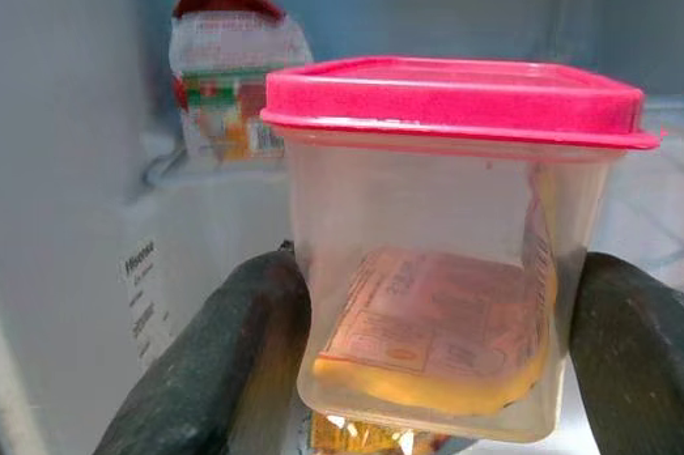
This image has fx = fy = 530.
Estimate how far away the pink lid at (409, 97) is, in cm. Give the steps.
True span ≈ 5.5 cm
Endpoints: (267, 90), (640, 109)
Apparent span = √((640 − 267)² + (109 − 90)²) = 373 px
Distance = focal length × true span ÷ apparent span = 530 × 5.5 ÷ 373 = 7.8 cm
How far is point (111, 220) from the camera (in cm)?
22.7
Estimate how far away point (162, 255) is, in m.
0.27
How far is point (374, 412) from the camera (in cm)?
11.1
